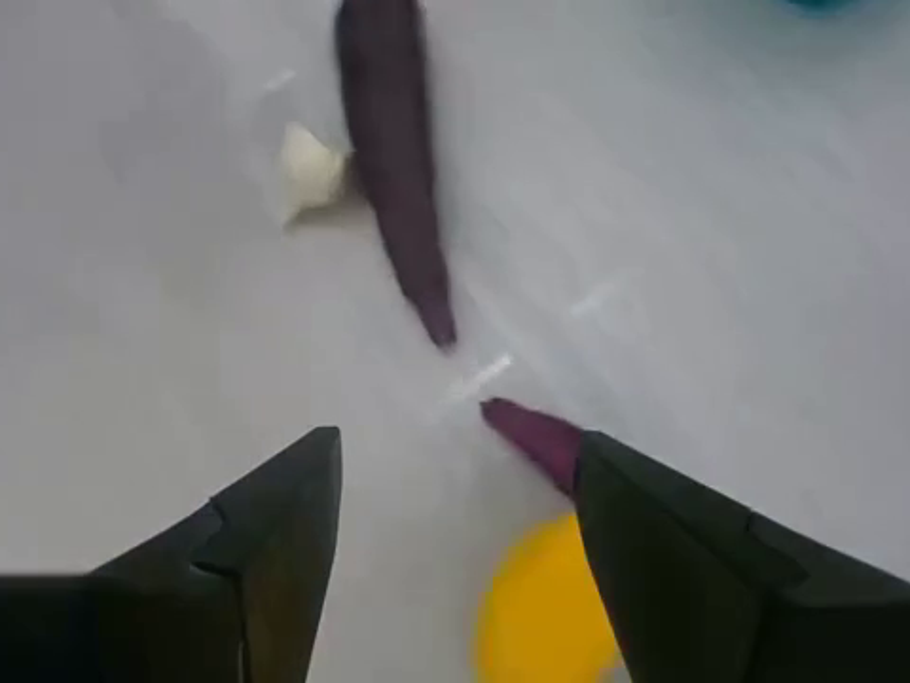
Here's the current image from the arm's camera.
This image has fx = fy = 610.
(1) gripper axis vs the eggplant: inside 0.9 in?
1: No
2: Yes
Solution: 1
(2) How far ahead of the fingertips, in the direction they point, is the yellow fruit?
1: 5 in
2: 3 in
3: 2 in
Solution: 3
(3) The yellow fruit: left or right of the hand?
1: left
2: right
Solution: 2
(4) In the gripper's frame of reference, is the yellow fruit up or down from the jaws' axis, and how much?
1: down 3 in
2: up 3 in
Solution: 1
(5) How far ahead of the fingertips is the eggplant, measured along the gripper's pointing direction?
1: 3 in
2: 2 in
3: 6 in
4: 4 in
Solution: 3
